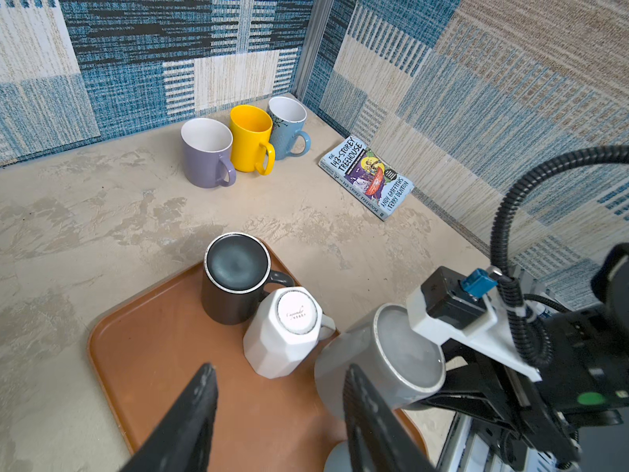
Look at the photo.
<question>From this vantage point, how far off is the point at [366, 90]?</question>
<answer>0.706 m</answer>
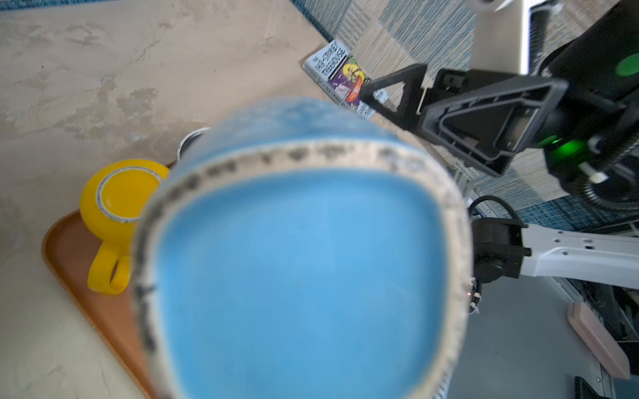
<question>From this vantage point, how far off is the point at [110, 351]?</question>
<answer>0.231 m</answer>
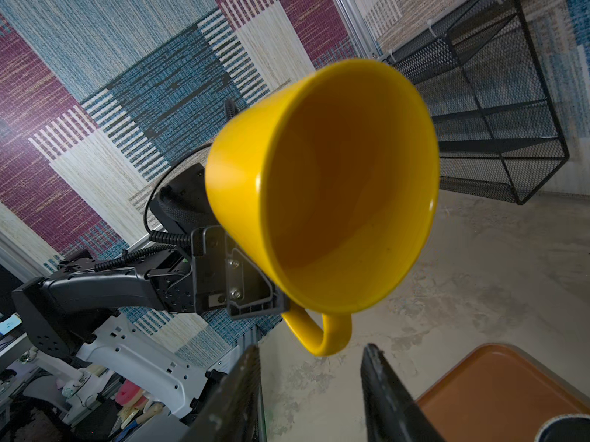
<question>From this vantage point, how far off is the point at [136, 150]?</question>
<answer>0.656 m</answer>
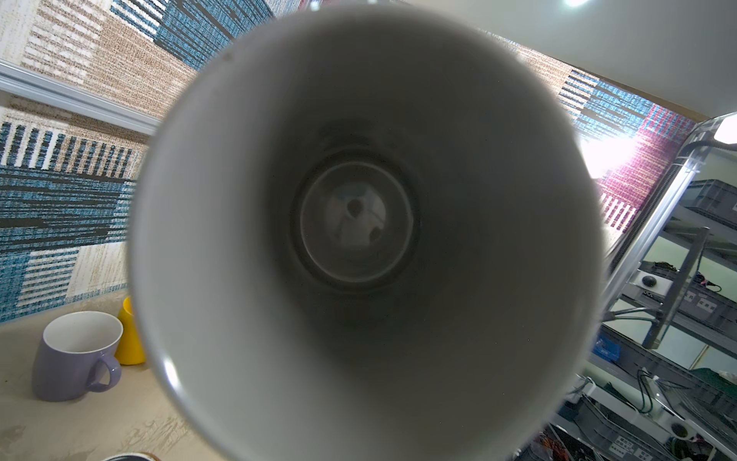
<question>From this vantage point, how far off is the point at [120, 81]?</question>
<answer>0.417 m</answer>
